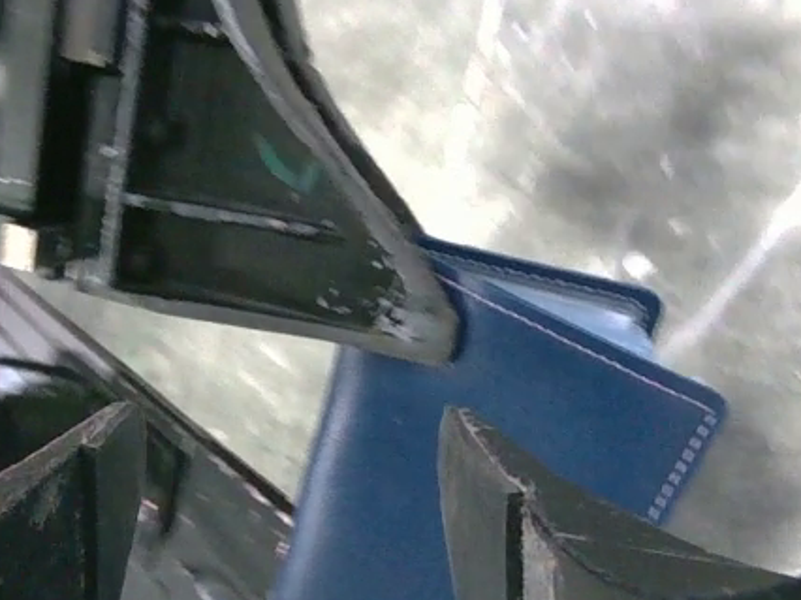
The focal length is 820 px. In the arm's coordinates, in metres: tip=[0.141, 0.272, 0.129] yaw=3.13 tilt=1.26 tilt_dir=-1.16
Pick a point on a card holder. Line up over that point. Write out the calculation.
Card holder: pixel (553, 369)
Where the gripper would land: (661, 445)
Error right in the image ≈ 0.015 m, ignoring height (the point only appears left of the landing spot because of the viewpoint)
Error up in the image ≈ 0.014 m
Image right, in the arm's axes = (cos(yaw), sin(yaw)) = (cos(3.13), sin(3.13)) = (-1.000, 0.012)
Image up, in the arm's axes = (-sin(yaw), cos(yaw)) = (-0.012, -1.000)
Move = error right * image right + error up * image up = 0.015 * (-1.000, 0.012) + 0.014 * (-0.012, -1.000) = (-0.015, -0.014) m
Goal = tip + move = (0.141, 0.272) + (-0.015, -0.014) = (0.126, 0.258) m
Length of the move = sqrt((-0.015)^2 + (-0.014)^2) = 0.021 m
Lined up before the move (within 0.02 m)? 0.021 >= 0.02, so no
